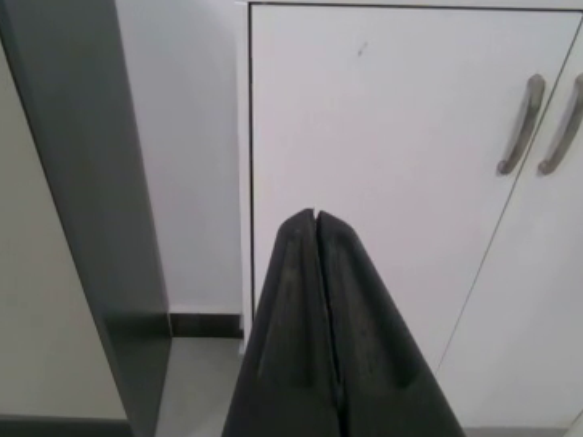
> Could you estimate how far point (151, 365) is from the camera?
87.4 centimetres.
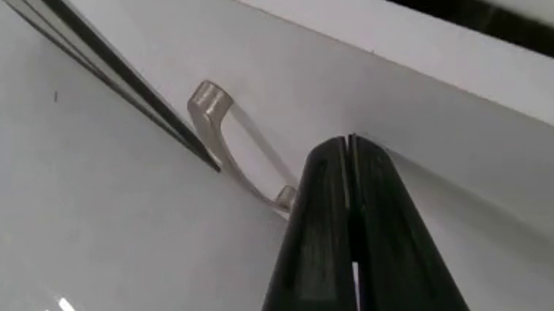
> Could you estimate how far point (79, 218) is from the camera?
109.3 centimetres.
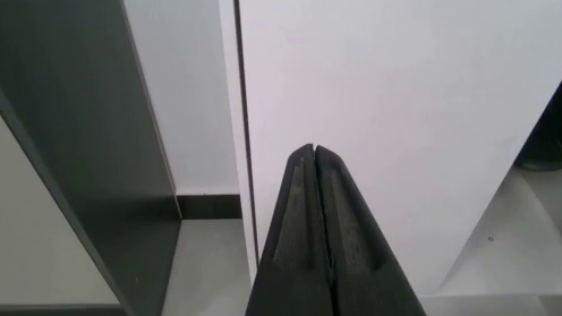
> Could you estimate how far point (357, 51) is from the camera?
26.1 centimetres.
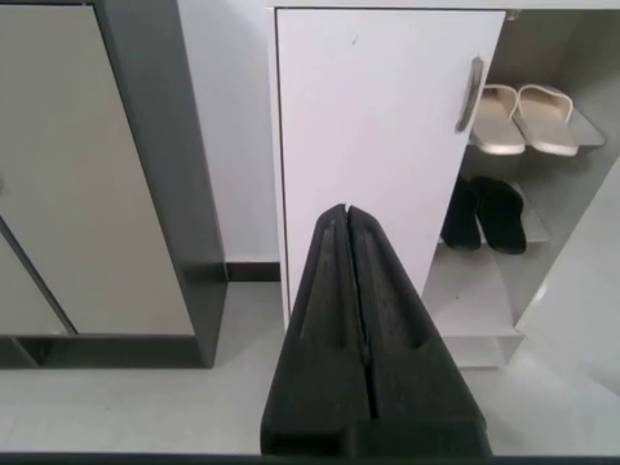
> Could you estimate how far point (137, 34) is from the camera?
53.3 centimetres.
